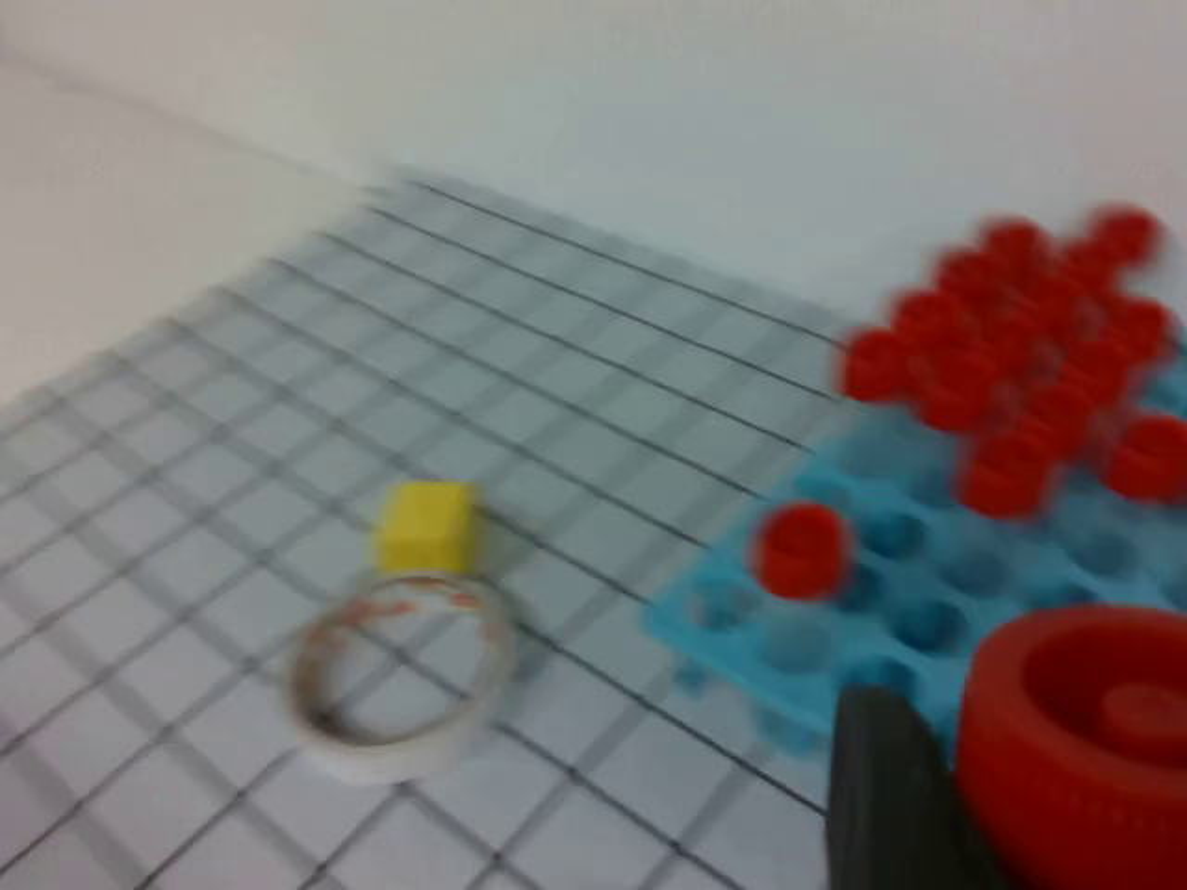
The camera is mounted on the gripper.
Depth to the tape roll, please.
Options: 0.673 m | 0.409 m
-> 0.409 m
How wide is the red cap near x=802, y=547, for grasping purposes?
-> 0.028 m
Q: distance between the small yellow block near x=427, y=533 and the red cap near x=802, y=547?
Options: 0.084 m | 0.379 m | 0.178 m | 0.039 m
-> 0.178 m
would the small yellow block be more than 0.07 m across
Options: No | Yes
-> No
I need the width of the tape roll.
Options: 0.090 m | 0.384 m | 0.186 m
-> 0.090 m
